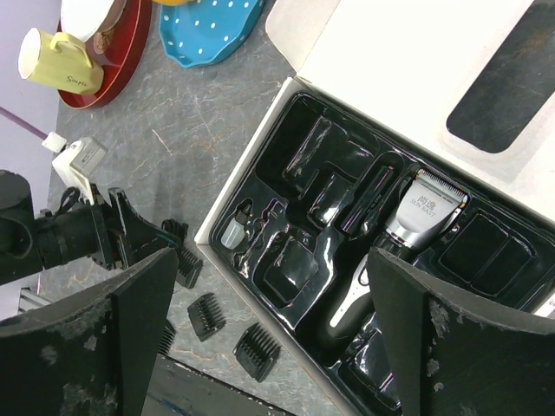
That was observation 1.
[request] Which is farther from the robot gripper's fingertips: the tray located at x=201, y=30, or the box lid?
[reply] The tray
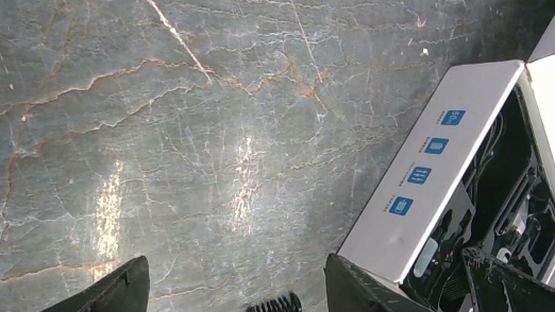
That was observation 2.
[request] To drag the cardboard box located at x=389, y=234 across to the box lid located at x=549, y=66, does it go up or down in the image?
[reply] Up
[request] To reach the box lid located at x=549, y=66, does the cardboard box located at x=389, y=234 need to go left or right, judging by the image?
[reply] Right
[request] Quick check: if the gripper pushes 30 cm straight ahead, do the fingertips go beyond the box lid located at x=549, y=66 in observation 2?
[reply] Yes
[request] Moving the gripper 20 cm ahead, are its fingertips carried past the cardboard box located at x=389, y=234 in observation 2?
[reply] Yes
